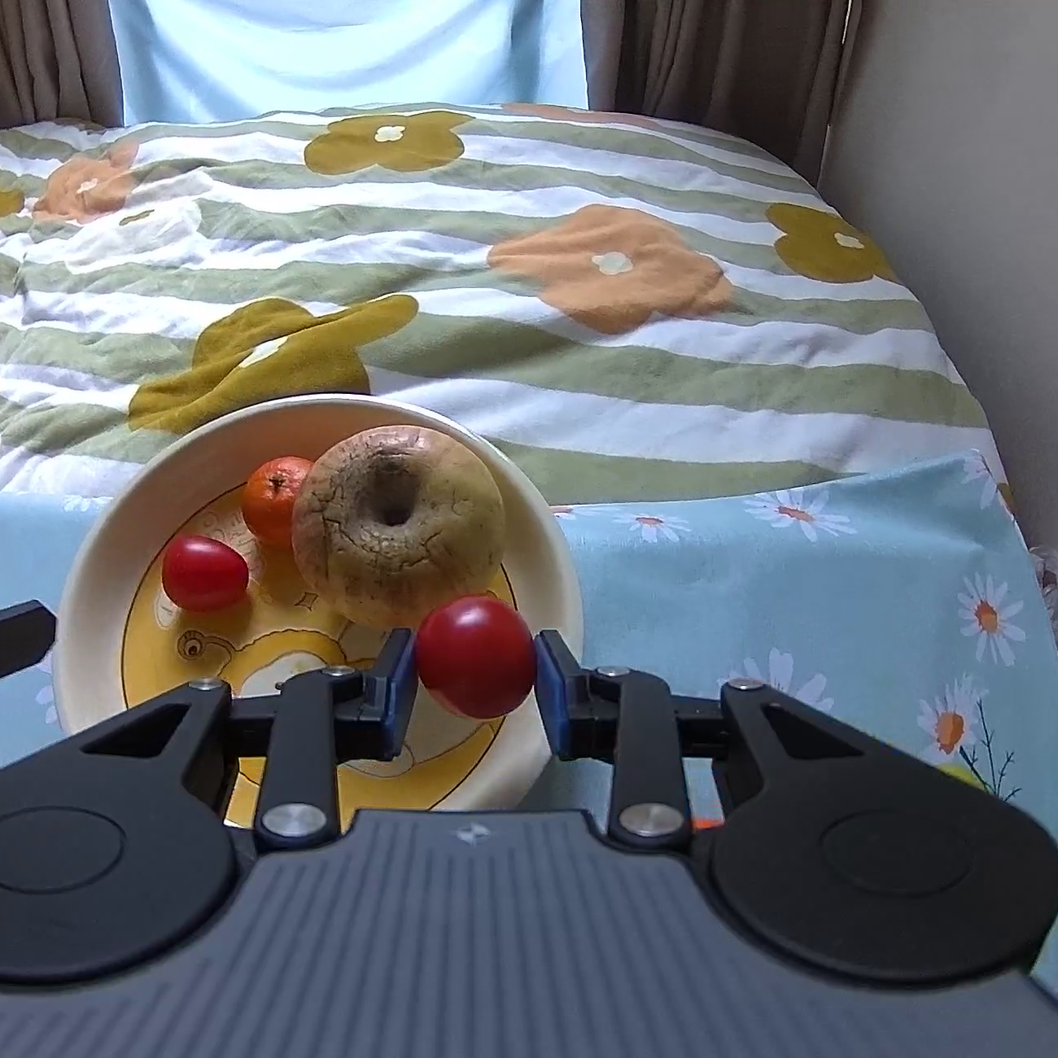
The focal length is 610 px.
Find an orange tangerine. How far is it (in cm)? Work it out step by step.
Location: (274, 499)
Opposite edges: (261, 546), (281, 457)
Size in the image = √((281 - 261)² + (546 - 457)²) = 91 px
Physical size ≈ 3.7 cm
Distance from the camera = focal length · physical size / size in the image = 610 · 3.7 / 91 = 24.8 cm
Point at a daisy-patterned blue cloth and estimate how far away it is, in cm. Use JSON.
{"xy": [789, 587], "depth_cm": 24.3}
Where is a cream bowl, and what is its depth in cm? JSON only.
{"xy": [81, 587], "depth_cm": 20.6}
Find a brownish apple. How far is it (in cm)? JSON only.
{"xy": [399, 530], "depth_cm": 19.0}
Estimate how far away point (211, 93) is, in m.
1.12
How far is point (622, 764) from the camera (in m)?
0.07
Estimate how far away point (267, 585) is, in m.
0.24
